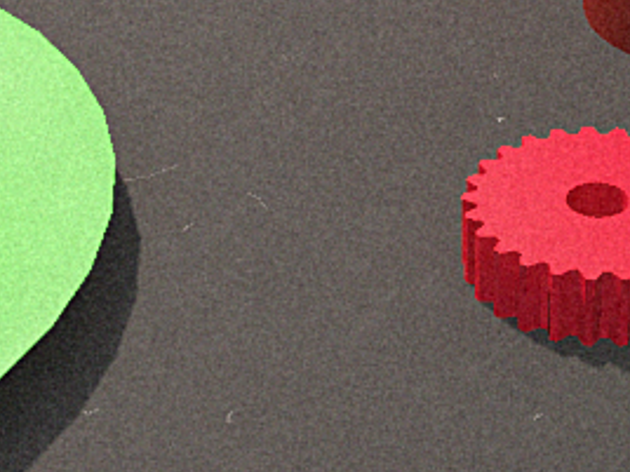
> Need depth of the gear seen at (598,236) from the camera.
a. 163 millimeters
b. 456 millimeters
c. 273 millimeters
b.
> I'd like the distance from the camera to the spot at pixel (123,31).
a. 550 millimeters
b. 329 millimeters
a.
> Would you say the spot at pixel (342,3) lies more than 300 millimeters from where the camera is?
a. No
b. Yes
b.
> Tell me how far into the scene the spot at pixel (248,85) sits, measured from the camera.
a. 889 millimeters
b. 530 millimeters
b.
